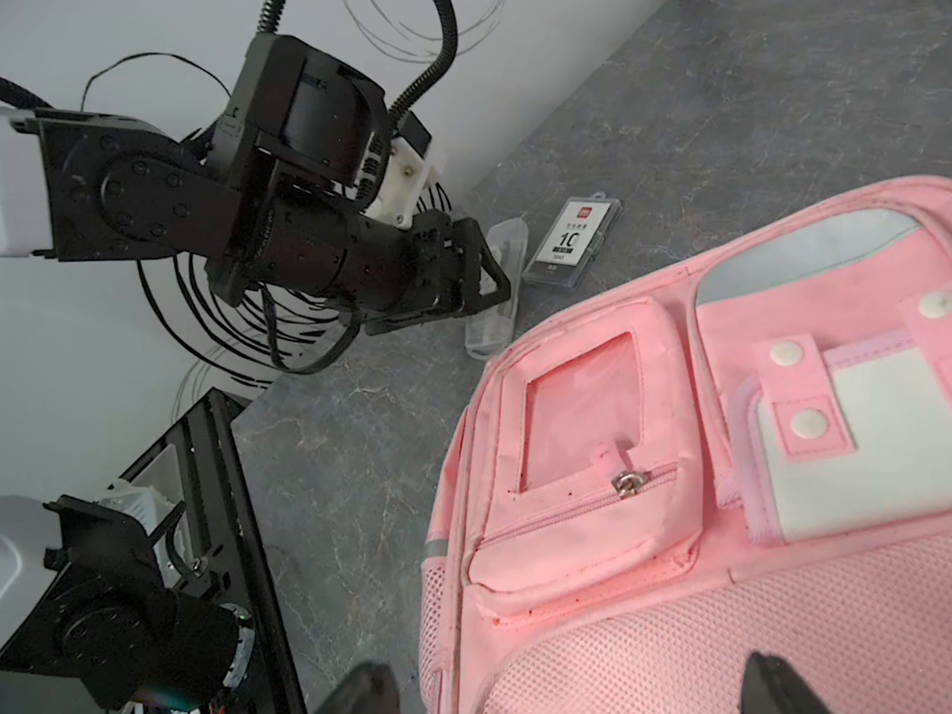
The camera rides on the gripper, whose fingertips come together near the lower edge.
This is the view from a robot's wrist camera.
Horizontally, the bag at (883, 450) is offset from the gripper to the right.
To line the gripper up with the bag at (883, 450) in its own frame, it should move 4.5 inches right and 1.5 inches down.
